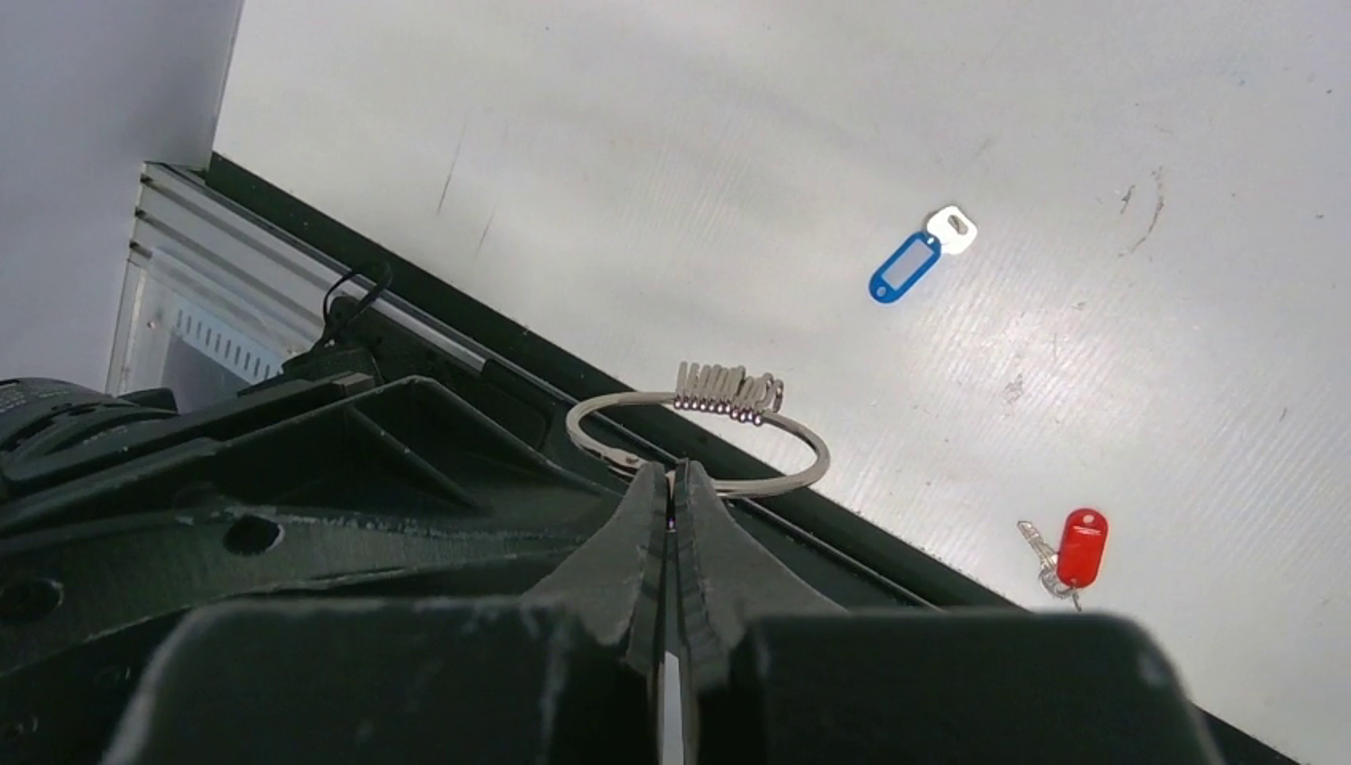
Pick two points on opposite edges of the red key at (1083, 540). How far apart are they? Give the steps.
Physical span ≈ 4.8 cm
Endpoints: (1072, 585), (1091, 509)
Apparent span = √((1091 - 1072)² + (585 - 509)²) = 78 px
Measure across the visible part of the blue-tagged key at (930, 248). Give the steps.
Physical span ≈ 6.6 cm
Endpoints: (876, 299), (965, 217)
Apparent span = √((965 - 876)² + (299 - 217)²) = 121 px
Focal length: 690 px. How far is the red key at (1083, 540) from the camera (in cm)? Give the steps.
Distance from the camera = focal length · physical span / apparent span = 690 · 4.8 / 78 = 42.5 cm
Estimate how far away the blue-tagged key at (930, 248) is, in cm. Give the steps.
Distance from the camera = focal length · physical span / apparent span = 690 · 6.6 / 121 = 37.6 cm
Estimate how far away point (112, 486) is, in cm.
13.3
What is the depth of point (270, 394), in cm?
17.9
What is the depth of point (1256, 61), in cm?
33.8
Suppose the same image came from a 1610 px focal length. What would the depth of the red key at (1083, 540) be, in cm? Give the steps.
Distance from the camera = focal length · physical span / apparent span = 1610 · 4.8 / 78 = 99.1 cm
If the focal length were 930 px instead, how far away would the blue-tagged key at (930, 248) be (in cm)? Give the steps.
Distance from the camera = focal length · physical span / apparent span = 930 · 6.6 / 121 = 50.7 cm
